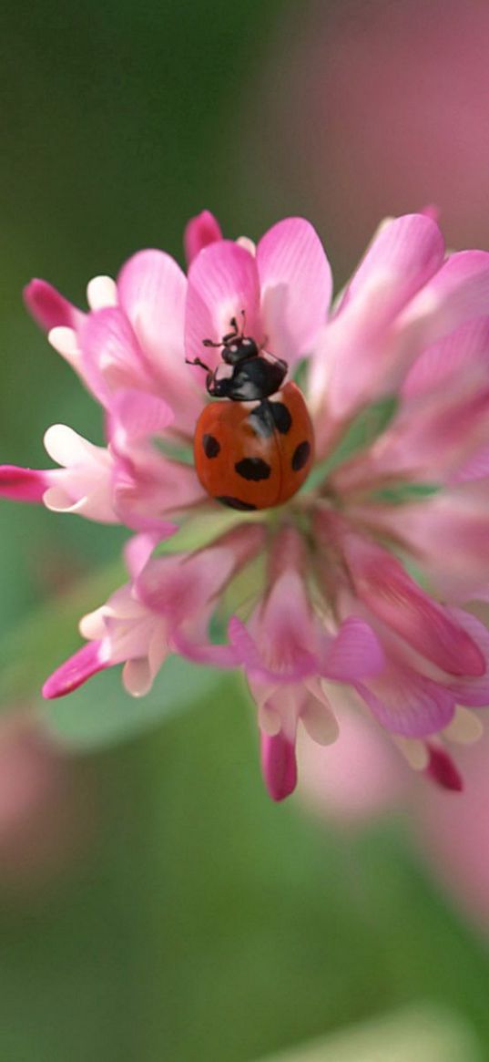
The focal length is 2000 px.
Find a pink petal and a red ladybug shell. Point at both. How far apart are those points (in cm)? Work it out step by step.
Pink petal: at (372, 319), depth: about 8.6 cm
Red ladybug shell: at (255, 449), depth: about 7.9 cm
Offset across the image: about 0.8 cm
Depth offset = 8.6 - 7.9 = 0.7 cm
Distance = sqrt(offset across the image^2 + depth offset^2) = sqrt(0.8^2 + 0.7^2) = 1.1 cm
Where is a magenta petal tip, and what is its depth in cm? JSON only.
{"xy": [75, 671], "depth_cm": 8.2}
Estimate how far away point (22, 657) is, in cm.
10.1
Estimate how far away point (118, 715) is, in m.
0.109
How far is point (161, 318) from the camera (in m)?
0.084
